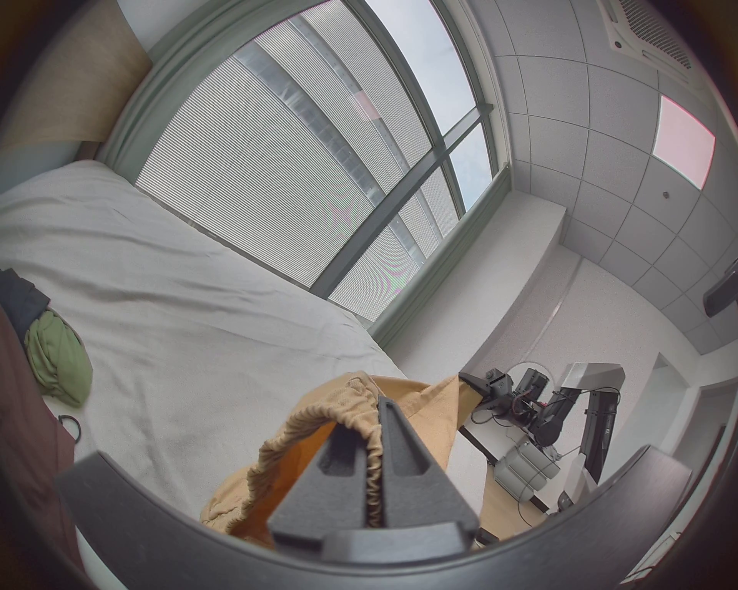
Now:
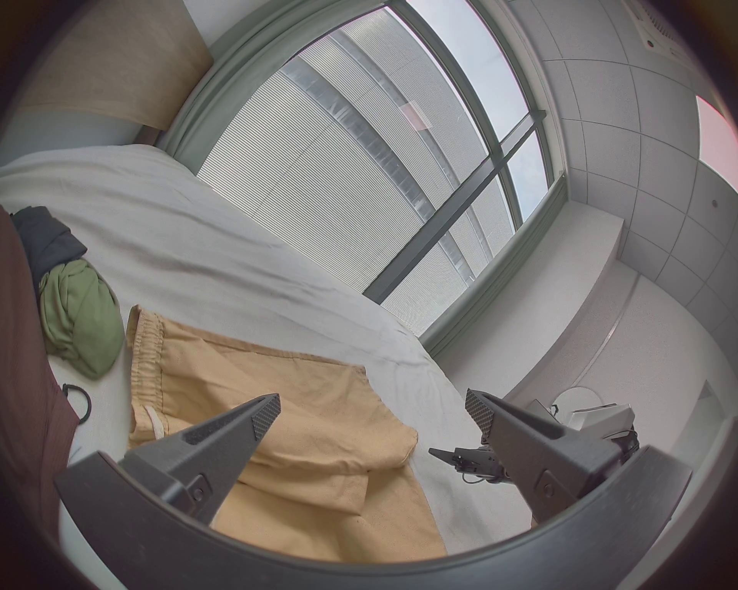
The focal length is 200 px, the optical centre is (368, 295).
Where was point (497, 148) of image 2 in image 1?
[440, 141]
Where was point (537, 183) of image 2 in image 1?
[480, 173]
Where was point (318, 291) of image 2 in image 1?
[257, 296]
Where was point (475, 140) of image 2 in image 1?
[421, 132]
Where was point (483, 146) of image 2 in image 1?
[426, 140]
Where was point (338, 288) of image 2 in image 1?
[280, 289]
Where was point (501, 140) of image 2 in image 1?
[444, 133]
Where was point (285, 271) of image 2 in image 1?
[222, 281]
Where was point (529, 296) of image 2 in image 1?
[472, 282]
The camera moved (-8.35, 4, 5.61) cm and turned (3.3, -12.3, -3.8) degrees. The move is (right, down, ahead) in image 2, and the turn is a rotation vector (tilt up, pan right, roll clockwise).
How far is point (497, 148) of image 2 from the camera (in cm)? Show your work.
Match in image 1: (440, 141)
Lens distortion: too large to triangulate
Depth by eye ≈ 127.6 cm
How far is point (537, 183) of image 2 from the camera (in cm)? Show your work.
Match in image 1: (480, 173)
Lens distortion: too large to triangulate
Depth by eye ≈ 165.3 cm
